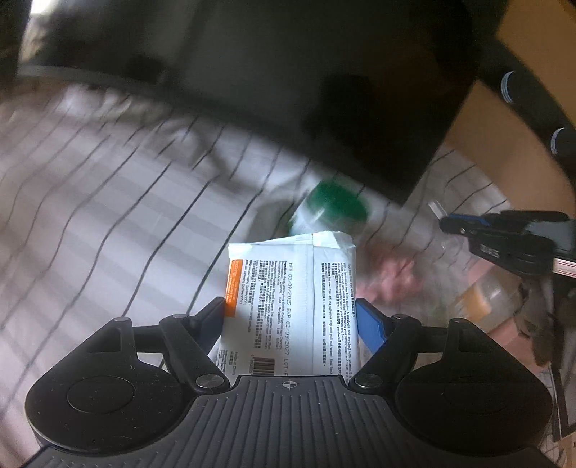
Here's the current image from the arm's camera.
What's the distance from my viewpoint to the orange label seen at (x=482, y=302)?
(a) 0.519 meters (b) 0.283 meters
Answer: b
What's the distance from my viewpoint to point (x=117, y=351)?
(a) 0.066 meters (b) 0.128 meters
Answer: a
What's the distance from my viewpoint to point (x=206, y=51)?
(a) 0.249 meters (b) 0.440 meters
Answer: a
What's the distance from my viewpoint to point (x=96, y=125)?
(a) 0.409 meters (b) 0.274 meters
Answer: b
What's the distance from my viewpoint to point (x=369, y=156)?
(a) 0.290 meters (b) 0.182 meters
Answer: a
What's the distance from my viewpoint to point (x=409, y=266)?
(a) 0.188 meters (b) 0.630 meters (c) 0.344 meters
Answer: c
